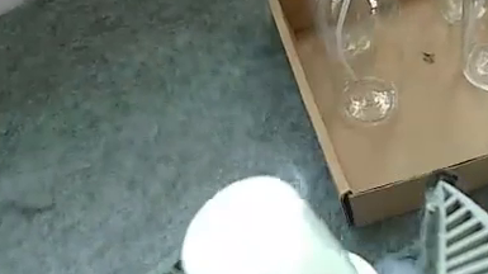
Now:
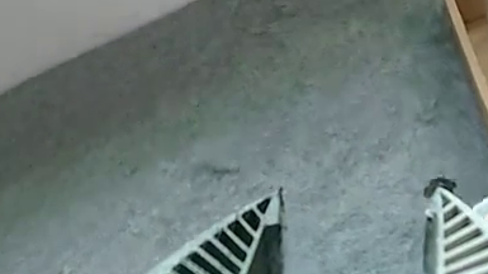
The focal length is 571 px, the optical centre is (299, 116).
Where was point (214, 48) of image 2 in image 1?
[26, 67]
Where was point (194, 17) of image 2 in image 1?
[2, 31]
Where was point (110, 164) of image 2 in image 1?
out of view
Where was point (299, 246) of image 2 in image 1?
out of view
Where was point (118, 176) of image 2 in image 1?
out of view
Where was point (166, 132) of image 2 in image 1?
out of view
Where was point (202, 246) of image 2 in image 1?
on the gripper
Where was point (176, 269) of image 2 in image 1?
on the gripper
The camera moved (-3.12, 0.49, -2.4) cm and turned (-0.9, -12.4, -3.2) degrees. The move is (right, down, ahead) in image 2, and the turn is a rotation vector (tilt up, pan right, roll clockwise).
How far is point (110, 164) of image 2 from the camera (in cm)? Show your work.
Same point in image 1: out of view, so can't triangulate
Depth ≈ 44.2 cm
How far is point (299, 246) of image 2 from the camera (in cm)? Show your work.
Same point in image 1: out of view, so can't triangulate
Depth ≈ 35.1 cm
